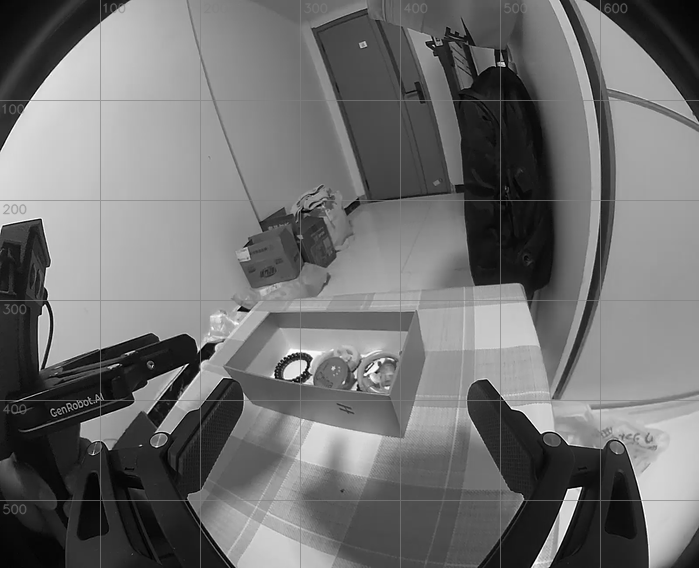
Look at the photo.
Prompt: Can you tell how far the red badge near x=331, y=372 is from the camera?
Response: The range from the camera to the red badge near x=331, y=372 is 0.8 ft.

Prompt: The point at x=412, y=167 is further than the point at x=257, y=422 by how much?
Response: The point at x=412, y=167 is more remote from the camera than the point at x=257, y=422 by 6.5 ft.

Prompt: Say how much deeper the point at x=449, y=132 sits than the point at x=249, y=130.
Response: The depth of the point at x=449, y=132 exceeds that of the point at x=249, y=130 by 2.1 ft.

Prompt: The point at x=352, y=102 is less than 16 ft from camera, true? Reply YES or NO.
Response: YES

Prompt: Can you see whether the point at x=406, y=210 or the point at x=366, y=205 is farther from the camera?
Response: Of the point at x=406, y=210 and the point at x=366, y=205, the one sitting further away is the point at x=366, y=205.

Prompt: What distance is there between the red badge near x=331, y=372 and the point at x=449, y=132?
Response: Taking depth into account, the red badge near x=331, y=372 and the point at x=449, y=132 are 7.8 ft apart.

